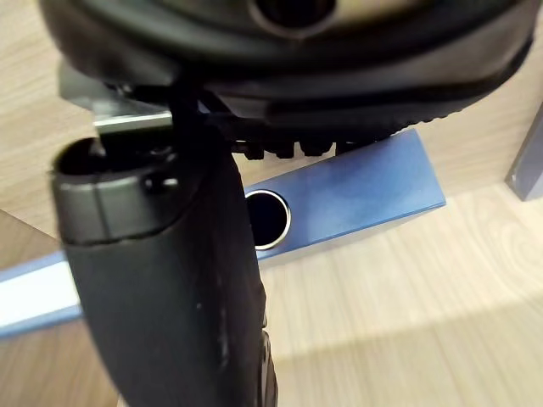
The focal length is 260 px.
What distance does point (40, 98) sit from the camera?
18.9 centimetres

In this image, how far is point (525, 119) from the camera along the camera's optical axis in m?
0.245

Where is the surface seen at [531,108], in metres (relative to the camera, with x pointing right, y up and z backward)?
(0.238, 0.093, -0.237)

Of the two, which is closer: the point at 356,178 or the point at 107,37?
the point at 107,37

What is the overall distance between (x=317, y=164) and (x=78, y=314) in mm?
131

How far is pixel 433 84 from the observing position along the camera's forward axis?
50 mm

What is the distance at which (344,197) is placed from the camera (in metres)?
0.124

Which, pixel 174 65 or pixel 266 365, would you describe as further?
pixel 266 365

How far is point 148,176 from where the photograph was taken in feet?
0.133

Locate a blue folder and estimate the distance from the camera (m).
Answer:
(357, 191), 0.125 m

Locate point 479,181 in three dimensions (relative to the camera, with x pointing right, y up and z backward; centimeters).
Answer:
(22.4, 2.9, -28.7)

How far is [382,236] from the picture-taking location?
0.939ft

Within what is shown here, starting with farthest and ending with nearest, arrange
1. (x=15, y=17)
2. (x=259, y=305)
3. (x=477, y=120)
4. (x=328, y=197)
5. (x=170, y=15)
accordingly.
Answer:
(x=477, y=120)
(x=15, y=17)
(x=328, y=197)
(x=259, y=305)
(x=170, y=15)

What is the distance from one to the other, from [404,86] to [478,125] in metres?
0.260

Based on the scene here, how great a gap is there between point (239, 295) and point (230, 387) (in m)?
0.019

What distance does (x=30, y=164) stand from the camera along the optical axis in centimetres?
23.0

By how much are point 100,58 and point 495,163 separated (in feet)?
1.144

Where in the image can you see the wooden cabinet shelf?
[407, 296]

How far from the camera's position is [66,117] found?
7.99 inches
